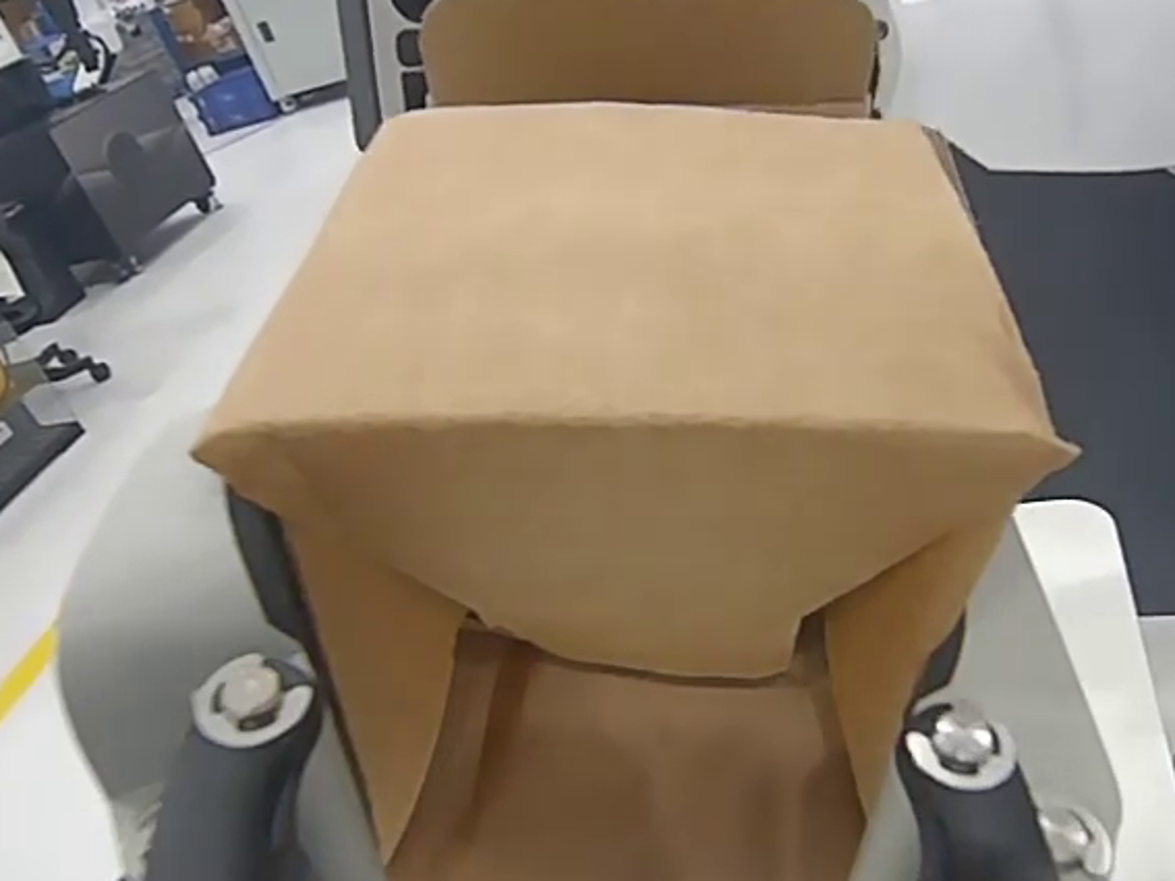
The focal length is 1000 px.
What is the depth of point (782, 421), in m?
0.09
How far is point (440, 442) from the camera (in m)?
0.09
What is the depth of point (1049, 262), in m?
1.08
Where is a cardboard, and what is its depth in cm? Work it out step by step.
Pixel: (643, 434)
Edge pixels: (249, 498), (1009, 508)
Size in pixels = √((1009 − 249)² + (508 − 498)²) = 760 px
Actual size ≈ 7.6 cm
Depth = focal length × actual size / size in pixels = 1000 × 7.6 / 760 = 10.0 cm
